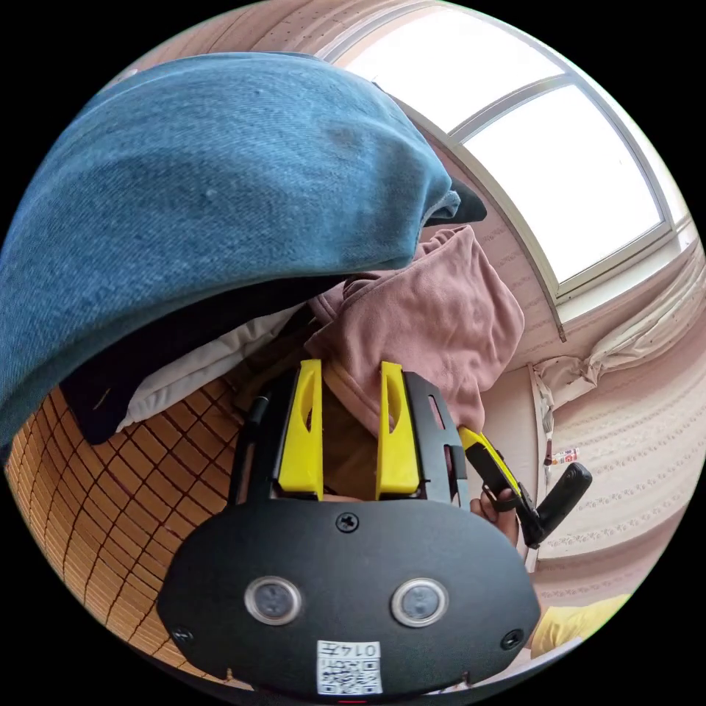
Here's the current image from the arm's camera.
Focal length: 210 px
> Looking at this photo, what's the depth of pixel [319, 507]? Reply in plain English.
It's roughly 5.0 centimetres from the lens.
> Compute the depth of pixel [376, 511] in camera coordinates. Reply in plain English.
4.9 centimetres, roughly.
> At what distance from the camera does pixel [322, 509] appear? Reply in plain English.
Roughly 4.9 centimetres.
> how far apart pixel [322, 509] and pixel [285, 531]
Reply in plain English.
Just about 1.2 centimetres.
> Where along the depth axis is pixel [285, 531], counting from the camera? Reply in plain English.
It's roughly 4.3 centimetres from the lens.
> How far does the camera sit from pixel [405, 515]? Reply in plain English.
About 4.8 centimetres.
